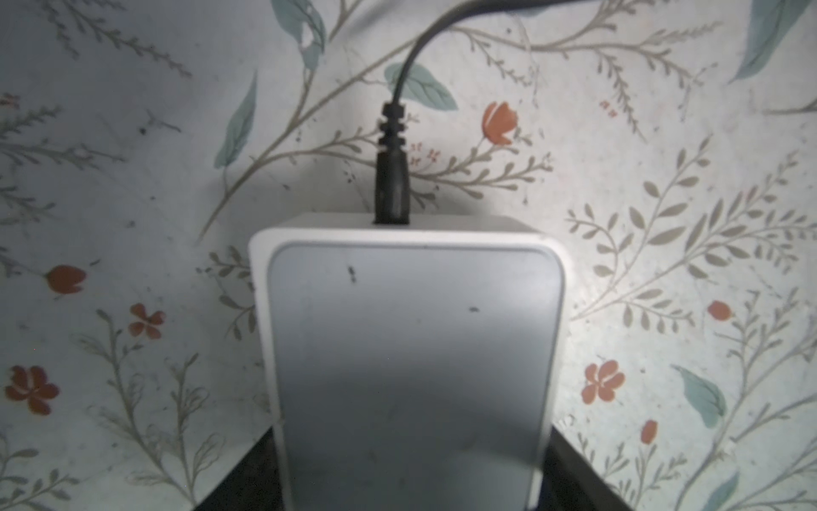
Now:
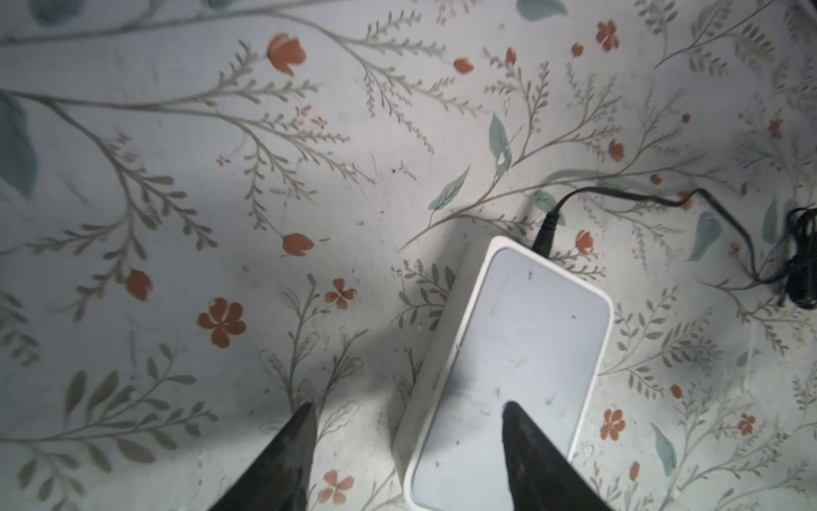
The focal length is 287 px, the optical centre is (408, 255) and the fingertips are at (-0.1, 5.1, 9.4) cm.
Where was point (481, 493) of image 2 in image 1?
out of view
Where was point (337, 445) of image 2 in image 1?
[217, 480]
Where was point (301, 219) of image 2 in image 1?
[55, 247]
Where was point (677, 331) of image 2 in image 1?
[716, 215]
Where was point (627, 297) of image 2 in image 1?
[602, 190]
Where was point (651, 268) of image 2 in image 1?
[647, 123]
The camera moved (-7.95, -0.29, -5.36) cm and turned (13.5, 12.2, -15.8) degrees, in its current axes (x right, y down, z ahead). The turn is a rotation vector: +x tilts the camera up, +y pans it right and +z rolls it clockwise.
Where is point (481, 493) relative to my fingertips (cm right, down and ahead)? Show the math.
Match in image 1: out of view, so can't triangulate
Depth by eye ~ 11.6 cm
Right of the camera ~ 2.9 cm
Down from the camera ~ 9.0 cm
From the fingertips = (right, down, depth) - fingertips = (2.9, 9.0, 11.6) - (-0.1, 5.1, 9.4) = (3.0, 3.9, 2.2) cm
Between the fingers? no
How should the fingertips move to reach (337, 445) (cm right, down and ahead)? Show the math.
Match in image 1: (217, 480)
Lens distortion: small
With the camera's turn undone = (217, 480) rotated by (-13.5, -12.2, 15.8) degrees = (-71, 590)
Shift in x = -71 - 337 = -408 px
Pixels from centre = -71 - 408 = -479 px
Depth = (focal length * move right - pixels from centre * move ahead) / shift = (287 * (-7.95) - (-479) * (-5.36)) / (-408) = (-2281.65 - 2567.44) / (-408) = -4849.09 / (-408) = 11.9 cm
Right of the camera ~ -2.9 cm
Down from the camera ~ 7.3 cm
From the fingertips = (right, down, depth) - fingertips = (-2.9, 7.3, 11.9) - (-0.1, 5.1, 9.4) = (-2.8, 2.2, 2.5) cm
Between the fingers? no
